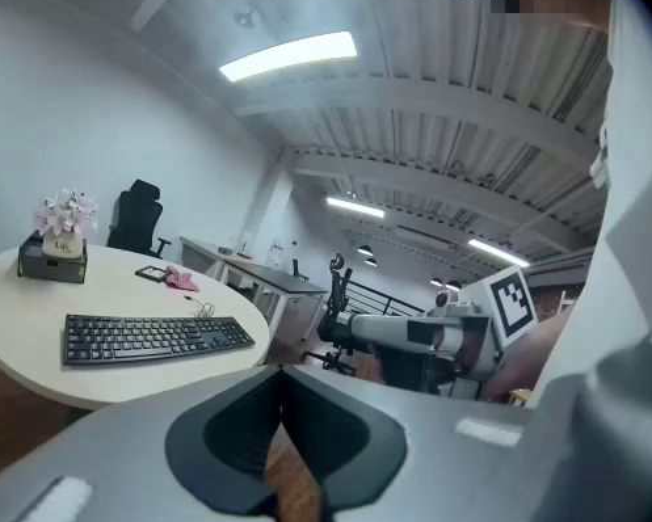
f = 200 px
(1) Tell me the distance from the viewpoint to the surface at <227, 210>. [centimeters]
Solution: Roughly 271 cm.
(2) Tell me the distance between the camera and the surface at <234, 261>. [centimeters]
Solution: 182 cm or so.
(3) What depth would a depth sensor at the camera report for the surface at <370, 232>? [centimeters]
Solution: The depth is 535 cm.
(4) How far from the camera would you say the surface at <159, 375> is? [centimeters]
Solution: Depth: 21 cm.
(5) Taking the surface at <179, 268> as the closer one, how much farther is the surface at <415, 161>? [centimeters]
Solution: Close to 188 cm.
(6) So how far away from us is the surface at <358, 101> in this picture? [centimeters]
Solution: It's 169 cm away.
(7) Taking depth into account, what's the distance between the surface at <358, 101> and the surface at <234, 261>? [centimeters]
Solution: Roughly 202 cm.
